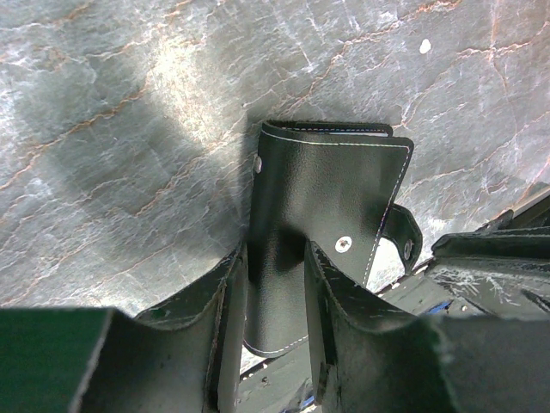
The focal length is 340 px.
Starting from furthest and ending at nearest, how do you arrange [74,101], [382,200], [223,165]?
1. [382,200]
2. [223,165]
3. [74,101]

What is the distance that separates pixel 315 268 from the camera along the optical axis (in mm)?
111

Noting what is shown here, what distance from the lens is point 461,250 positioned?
0.497 ft

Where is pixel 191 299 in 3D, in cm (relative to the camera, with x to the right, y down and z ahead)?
(-2.2, 2.3, 8.5)

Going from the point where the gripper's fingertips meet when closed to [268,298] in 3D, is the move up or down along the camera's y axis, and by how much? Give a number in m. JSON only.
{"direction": "down", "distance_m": 0.020}

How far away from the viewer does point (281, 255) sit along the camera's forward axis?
0.142 meters

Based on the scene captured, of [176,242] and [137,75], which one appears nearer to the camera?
[137,75]

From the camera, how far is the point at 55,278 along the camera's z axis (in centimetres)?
11.6

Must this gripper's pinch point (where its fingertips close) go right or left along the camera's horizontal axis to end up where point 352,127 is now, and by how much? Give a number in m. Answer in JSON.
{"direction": "right", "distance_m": 0.034}

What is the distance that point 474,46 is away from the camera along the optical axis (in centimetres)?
17.6

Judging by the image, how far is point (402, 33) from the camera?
14.8 cm

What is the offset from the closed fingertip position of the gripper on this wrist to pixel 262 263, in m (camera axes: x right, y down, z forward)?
(-0.005, 0.004, -0.008)

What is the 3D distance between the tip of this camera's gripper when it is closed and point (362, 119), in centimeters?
7.3

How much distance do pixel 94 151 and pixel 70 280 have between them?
48 mm

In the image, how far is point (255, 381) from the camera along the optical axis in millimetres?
201

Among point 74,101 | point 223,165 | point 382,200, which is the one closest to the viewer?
point 74,101

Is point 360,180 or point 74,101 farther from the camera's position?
point 360,180

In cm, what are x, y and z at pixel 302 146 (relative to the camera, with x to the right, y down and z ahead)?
(0.8, -2.2, 12.1)

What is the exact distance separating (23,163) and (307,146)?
0.291 ft

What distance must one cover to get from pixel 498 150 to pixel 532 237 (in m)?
0.122

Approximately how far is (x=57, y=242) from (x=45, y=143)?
1.32 inches

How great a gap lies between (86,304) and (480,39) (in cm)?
22.4

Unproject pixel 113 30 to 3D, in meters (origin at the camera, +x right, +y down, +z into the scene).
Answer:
(-0.047, -0.050, 0.095)

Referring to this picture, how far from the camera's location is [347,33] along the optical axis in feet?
0.440

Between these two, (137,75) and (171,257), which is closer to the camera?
(137,75)

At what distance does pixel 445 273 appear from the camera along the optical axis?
143 millimetres

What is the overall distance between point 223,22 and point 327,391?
0.370 feet
